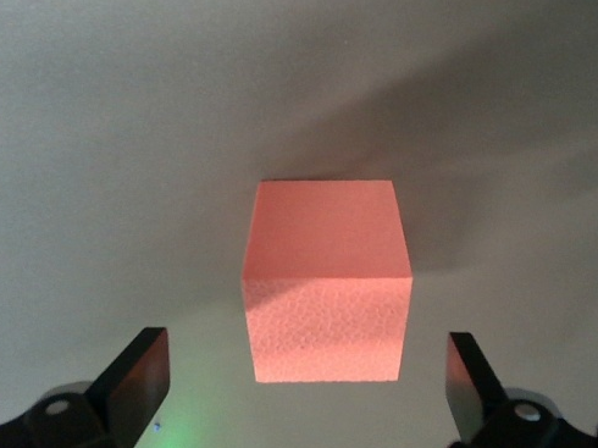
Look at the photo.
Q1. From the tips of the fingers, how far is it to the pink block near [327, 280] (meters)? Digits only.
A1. 0.028

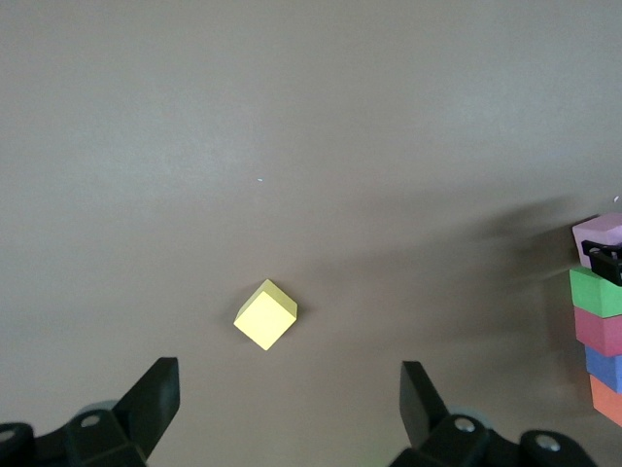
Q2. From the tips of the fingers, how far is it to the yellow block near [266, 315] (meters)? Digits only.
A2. 0.353

